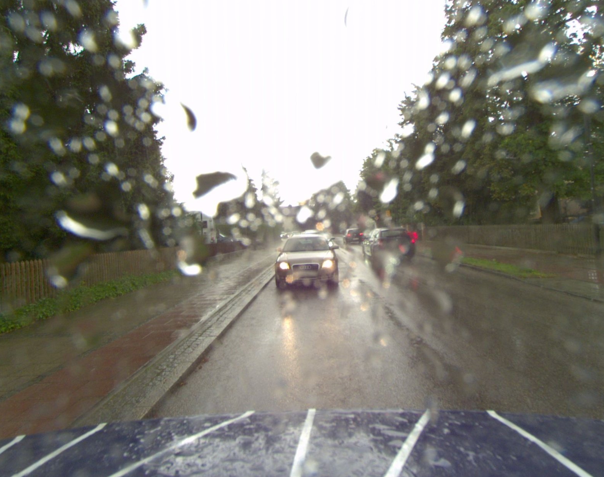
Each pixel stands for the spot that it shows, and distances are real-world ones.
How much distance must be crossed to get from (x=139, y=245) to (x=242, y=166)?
95.3 feet

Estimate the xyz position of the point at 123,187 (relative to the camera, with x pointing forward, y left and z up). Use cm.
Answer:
(817, 409, 117)

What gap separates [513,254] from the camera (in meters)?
14.5

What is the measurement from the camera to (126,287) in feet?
30.6

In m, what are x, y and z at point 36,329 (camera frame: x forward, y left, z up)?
(6.26, 4.61, -1.59)

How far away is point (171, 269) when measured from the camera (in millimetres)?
12588

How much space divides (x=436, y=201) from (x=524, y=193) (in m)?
5.81

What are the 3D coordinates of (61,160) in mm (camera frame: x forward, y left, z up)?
(7623, 5123, 1683)

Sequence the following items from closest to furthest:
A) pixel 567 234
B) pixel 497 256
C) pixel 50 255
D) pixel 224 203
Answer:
pixel 50 255, pixel 567 234, pixel 497 256, pixel 224 203

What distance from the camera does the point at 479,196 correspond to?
1991cm

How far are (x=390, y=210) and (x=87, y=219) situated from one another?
127 feet

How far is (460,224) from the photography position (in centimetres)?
2144

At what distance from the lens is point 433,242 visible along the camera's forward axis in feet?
79.7

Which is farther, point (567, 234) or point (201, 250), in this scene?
point (201, 250)

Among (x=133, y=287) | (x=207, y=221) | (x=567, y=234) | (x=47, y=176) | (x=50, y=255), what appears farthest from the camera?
(x=207, y=221)

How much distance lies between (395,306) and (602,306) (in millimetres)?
3729

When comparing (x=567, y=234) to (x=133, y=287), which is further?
(x=567, y=234)

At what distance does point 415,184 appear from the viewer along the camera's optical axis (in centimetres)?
2504

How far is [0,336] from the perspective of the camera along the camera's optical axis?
5586 mm

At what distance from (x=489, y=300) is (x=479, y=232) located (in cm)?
1163

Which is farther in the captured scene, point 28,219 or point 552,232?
point 552,232

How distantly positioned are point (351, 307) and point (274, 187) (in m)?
43.7

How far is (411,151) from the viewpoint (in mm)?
23655
